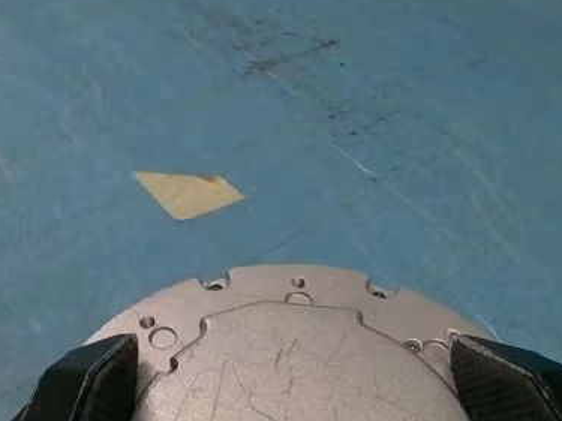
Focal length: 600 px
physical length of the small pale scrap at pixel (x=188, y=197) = 2.7cm.
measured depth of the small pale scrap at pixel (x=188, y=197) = 17.9cm.
